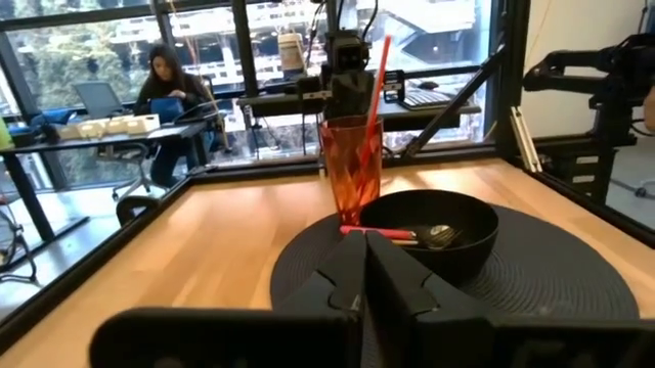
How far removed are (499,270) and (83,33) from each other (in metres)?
4.08

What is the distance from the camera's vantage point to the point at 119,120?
83.48 inches

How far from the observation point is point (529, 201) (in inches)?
21.50

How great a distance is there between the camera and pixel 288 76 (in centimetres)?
158.6

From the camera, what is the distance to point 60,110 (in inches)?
96.97

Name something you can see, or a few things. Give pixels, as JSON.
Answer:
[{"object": "orange straw", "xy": [382, 76]}]

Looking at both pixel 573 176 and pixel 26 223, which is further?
pixel 26 223

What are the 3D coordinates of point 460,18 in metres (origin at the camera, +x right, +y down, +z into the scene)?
(1.246, -1.622, 3.161)

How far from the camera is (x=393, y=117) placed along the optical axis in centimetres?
103.2

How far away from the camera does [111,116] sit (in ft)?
9.84

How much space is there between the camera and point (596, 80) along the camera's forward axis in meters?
0.73

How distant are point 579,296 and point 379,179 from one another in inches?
10.51

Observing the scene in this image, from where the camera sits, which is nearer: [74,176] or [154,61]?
[154,61]

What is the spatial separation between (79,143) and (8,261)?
91.8 centimetres

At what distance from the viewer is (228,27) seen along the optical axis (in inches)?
125.14

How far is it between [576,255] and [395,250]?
1.362 feet

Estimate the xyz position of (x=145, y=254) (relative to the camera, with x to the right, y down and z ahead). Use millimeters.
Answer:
(-283, 103, 503)

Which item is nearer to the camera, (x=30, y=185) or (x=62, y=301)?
(x=62, y=301)
